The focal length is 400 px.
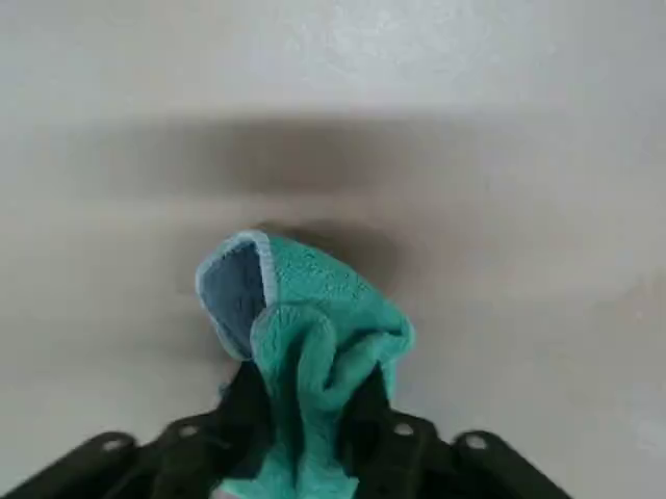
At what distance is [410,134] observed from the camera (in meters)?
0.162

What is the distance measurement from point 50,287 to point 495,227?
0.687 feet

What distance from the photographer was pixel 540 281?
185 millimetres

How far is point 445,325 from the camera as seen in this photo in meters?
0.195

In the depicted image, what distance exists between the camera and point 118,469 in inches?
3.45

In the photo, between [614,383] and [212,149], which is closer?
[212,149]

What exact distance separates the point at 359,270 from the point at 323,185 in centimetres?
4.3

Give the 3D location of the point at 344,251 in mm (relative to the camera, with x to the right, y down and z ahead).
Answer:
(4, -1, 181)

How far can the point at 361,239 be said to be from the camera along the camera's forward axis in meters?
0.179

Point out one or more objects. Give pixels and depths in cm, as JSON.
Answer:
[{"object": "cloth", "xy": [312, 311], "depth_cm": 12.9}]

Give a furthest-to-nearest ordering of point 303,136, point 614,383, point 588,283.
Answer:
point 614,383
point 588,283
point 303,136

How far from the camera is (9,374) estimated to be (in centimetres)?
21.1

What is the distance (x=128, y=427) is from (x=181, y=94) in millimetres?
182

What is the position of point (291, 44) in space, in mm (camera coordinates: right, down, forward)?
(-17, -79, 151)

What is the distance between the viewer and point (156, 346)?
203 millimetres

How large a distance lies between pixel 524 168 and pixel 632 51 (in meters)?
0.055

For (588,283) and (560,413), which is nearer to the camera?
(588,283)

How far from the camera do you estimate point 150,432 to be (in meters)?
0.225
